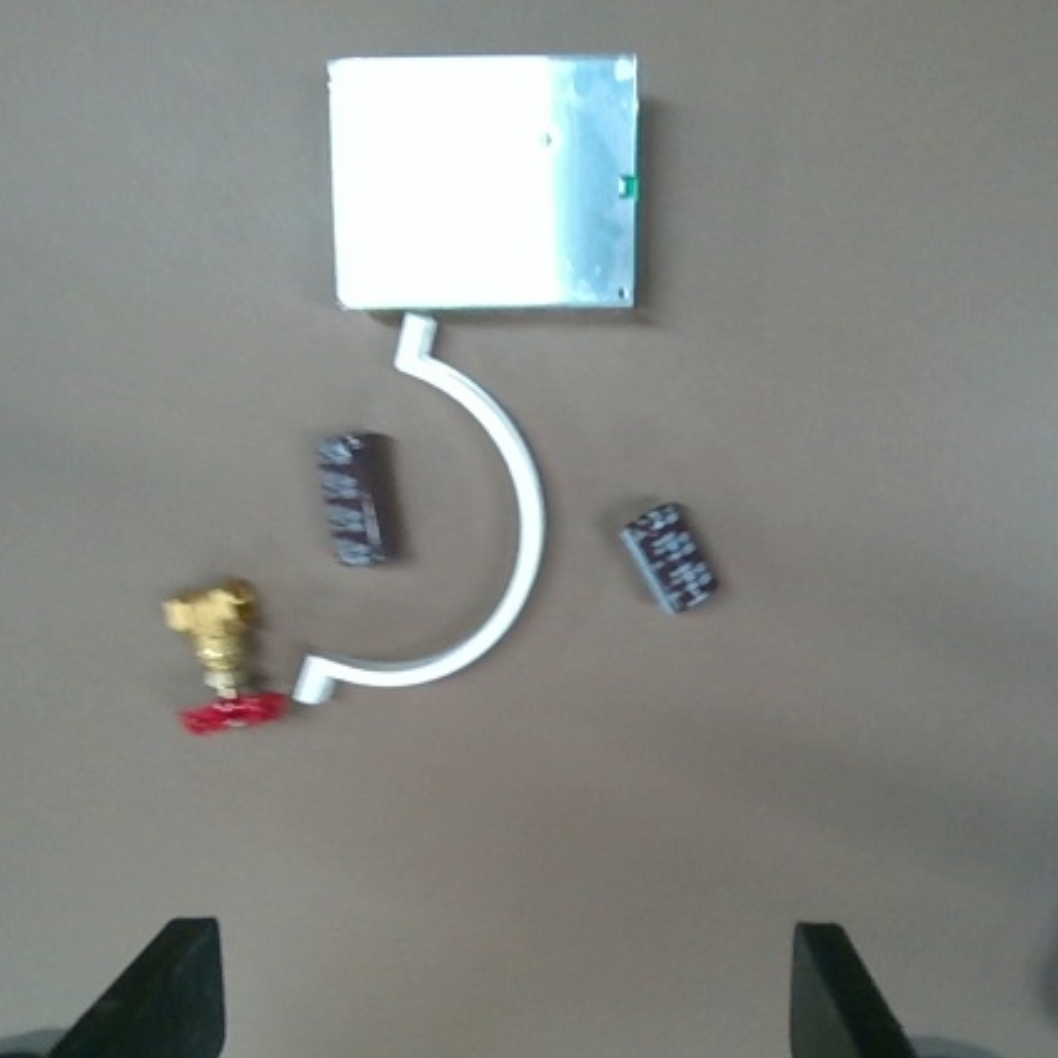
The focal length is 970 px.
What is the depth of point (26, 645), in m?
0.517
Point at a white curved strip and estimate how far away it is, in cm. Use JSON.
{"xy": [323, 672], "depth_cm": 48.5}
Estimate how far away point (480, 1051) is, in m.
0.553
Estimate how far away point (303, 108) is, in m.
0.443
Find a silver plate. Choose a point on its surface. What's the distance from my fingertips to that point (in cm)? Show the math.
Where the fingertips would meet: pixel (506, 975), depth ≈ 16.4 cm
Silver plate: pixel (485, 173), depth ≈ 40.7 cm
Ahead = object depth - fingertip depth = 40.7 - 16.4 = 24.3 cm
Right of the fingertips ≈ -2.4 cm
Down from the fingertips ≈ -24.6 cm
Distance = sqrt(ahead^2 + right^2 + down^2) = sqrt(24.3^2 + (-2.4)^2 + (-24.6)^2) = 34.7 cm
